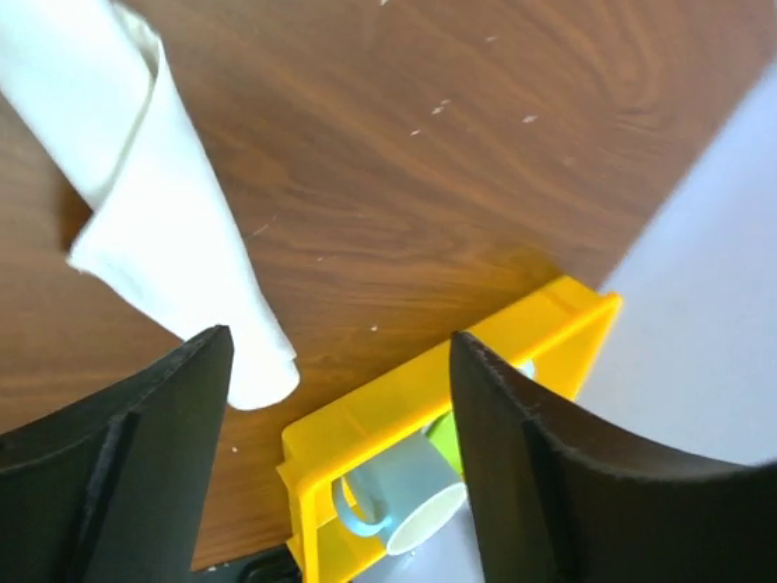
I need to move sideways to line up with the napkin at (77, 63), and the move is nine centimetres to the left.
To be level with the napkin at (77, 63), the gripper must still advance nine centimetres.
